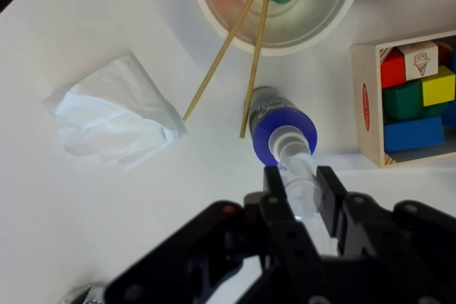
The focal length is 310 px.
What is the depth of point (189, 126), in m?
0.38
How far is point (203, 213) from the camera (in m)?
0.12
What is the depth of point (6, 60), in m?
0.34
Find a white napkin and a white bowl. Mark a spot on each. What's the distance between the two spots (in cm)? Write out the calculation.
White napkin: at (118, 123), depth: about 35.6 cm
White bowl: at (302, 20), depth: about 32.9 cm
Gap across the image: about 23.2 cm
Depth gap = 35.6 - 32.9 = 2.7 cm
Total distance = sqrt(gap across the image^2 + depth gap^2) = sqrt(23.2^2 + 2.7^2) = 23.4 cm
